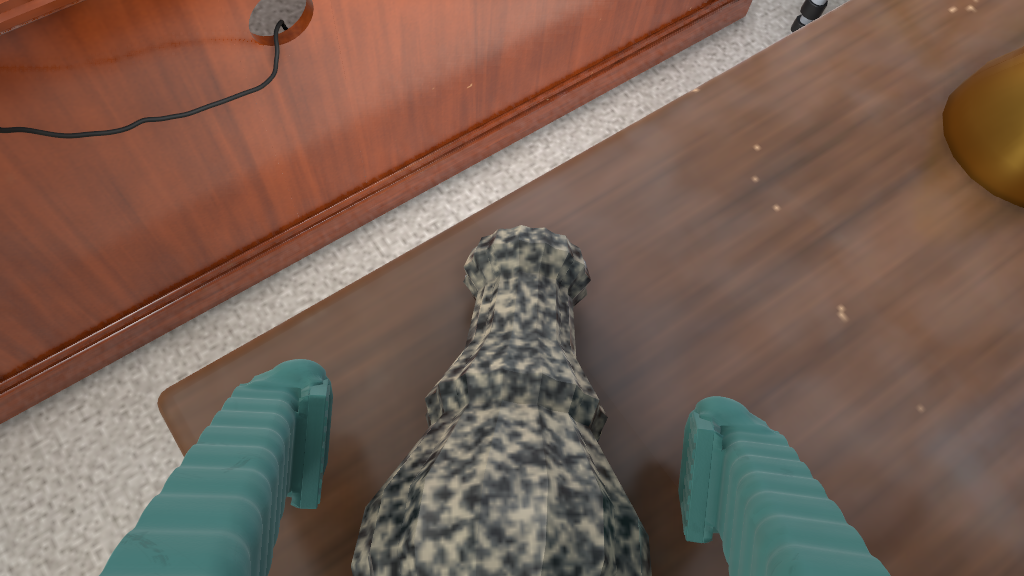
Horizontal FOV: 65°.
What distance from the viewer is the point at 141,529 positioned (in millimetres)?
141

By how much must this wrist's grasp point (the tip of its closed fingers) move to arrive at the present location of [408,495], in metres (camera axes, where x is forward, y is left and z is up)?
(-0.046, 0.031, -0.007)

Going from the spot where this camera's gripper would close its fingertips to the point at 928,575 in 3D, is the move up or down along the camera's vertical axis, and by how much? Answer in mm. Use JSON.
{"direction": "down", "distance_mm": 61}

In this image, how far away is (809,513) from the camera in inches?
7.41

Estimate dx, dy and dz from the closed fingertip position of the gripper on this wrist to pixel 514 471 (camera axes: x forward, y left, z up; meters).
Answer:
(-0.051, -0.003, 0.001)

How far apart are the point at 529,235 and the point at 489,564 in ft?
0.466

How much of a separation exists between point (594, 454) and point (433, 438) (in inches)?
2.19

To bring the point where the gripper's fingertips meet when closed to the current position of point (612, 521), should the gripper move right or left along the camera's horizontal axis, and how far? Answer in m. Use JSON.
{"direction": "right", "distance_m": 0.033}

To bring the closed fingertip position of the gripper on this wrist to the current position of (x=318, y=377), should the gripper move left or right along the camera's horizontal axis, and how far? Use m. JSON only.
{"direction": "left", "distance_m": 0.067}

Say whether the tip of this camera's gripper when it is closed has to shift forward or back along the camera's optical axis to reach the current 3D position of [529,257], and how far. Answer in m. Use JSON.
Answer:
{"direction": "forward", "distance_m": 0.027}

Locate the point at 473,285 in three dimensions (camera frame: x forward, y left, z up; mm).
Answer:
(342, 17, 1)

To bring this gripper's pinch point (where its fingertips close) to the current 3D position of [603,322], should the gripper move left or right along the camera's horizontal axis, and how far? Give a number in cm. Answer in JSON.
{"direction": "right", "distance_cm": 4.4}

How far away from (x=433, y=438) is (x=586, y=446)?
5.3 cm

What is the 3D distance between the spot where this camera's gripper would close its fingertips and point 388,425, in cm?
6.8

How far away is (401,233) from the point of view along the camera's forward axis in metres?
1.569

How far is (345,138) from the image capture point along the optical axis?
133.5 centimetres

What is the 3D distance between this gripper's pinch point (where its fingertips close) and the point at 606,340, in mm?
88

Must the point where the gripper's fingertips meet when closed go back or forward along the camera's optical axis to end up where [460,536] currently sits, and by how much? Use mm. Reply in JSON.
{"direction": "back", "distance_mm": 65}

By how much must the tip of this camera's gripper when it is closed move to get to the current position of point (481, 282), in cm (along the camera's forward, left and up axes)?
(3.7, 1.1, 6.0)

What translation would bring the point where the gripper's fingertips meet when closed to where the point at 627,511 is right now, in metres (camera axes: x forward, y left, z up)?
(-0.040, -0.039, -0.014)
